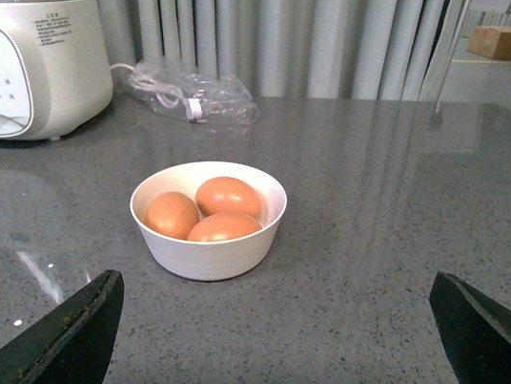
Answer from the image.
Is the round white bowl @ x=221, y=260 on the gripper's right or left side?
left

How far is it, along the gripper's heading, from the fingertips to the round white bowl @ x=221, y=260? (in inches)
~5 inches

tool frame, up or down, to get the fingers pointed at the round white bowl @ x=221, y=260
down

